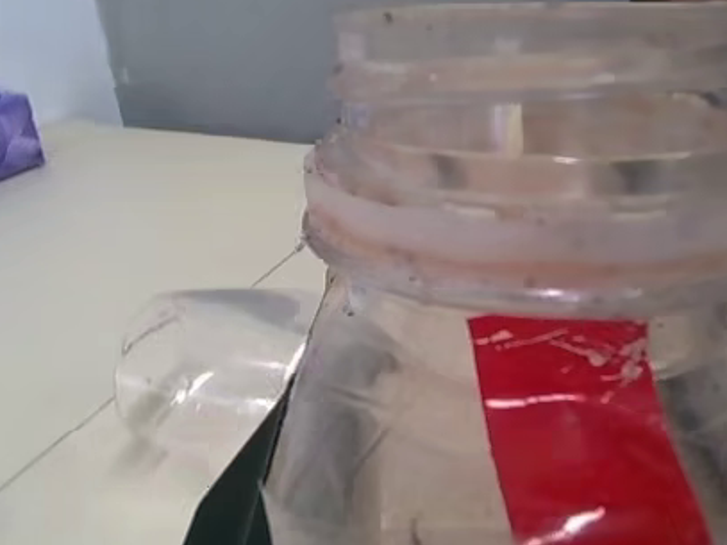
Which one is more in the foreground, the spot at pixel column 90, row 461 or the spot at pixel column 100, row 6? the spot at pixel column 90, row 461
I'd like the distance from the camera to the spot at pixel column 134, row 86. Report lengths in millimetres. 850 mm
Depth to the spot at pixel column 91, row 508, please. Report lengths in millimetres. 266 mm
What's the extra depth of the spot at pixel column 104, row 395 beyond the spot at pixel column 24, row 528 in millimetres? 65 mm
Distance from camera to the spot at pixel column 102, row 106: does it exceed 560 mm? yes
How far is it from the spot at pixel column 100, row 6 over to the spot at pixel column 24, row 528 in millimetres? 695 mm
